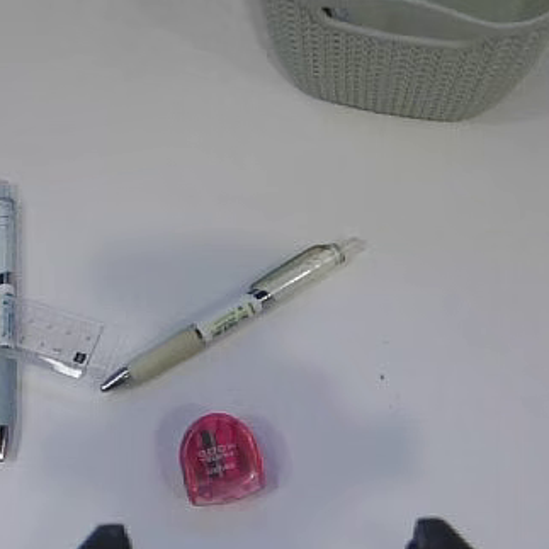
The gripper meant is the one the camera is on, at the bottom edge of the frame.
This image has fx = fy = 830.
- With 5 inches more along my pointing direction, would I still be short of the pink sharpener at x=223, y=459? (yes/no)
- yes
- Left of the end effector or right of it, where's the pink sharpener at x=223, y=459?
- Easy: left.
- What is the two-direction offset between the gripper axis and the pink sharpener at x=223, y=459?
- You'd move 0.5 inches to the left and 4.7 inches down.
